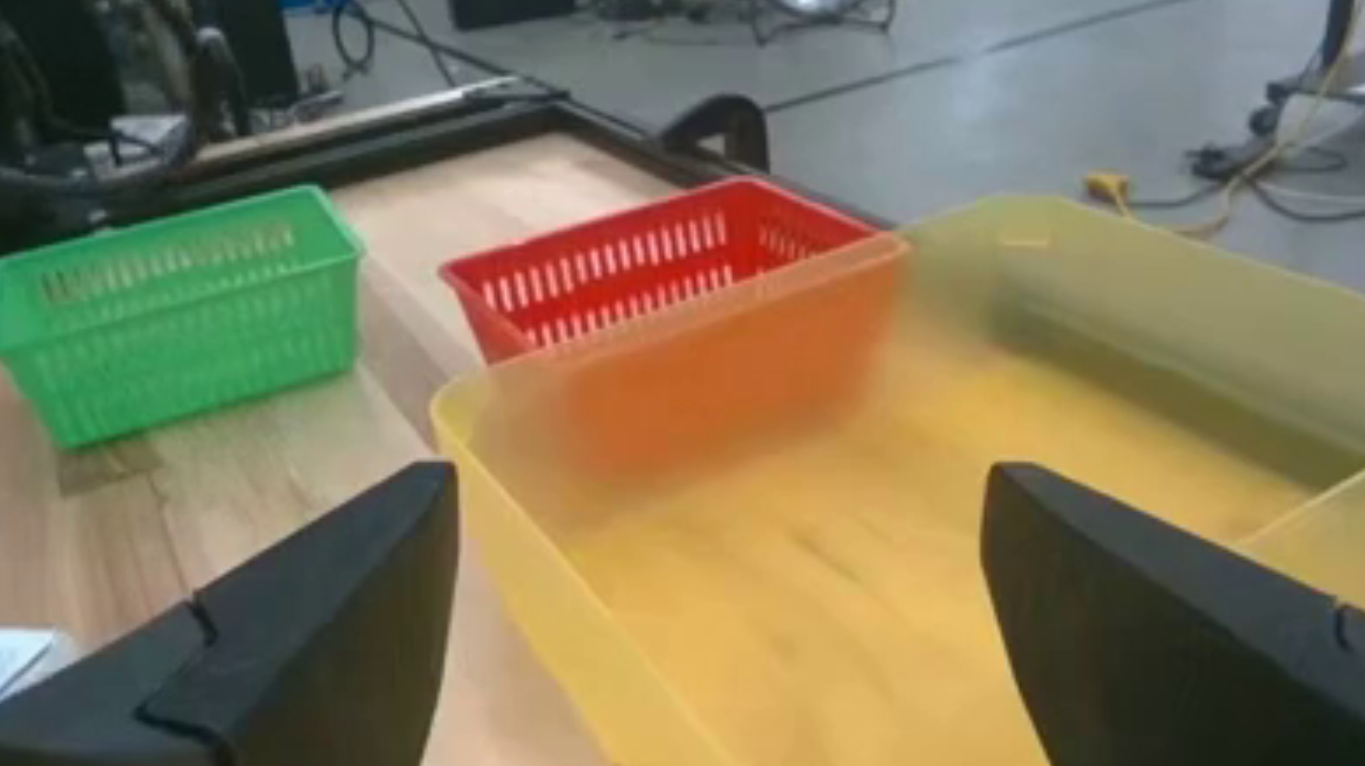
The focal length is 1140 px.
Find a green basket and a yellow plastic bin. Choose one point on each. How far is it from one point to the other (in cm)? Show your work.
Green basket: pixel (159, 320), depth ~ 46.0 cm
Yellow plastic bin: pixel (747, 592), depth ~ 34.6 cm
Difference in the image plane ~ 24.0 cm
Depth difference = 46.0 - 34.6 = 11.4 cm
Straight-line distance = sqrt(difference in the image plane**2 + depth difference**2) = sqrt(24.0**2 + 11.4**2) = 26.6 cm
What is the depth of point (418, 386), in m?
0.487
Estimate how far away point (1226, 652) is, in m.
0.071
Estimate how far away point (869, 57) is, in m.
4.046
